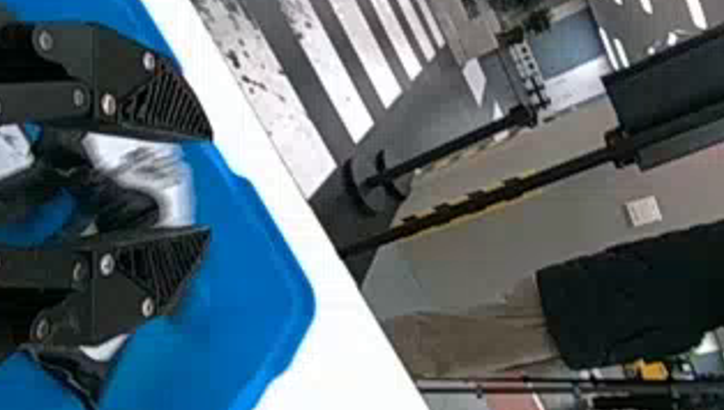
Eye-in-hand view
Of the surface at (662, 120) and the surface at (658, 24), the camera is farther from the surface at (658, 24).
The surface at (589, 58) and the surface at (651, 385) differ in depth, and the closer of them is the surface at (651, 385).
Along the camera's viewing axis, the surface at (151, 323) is 1.2 feet out.
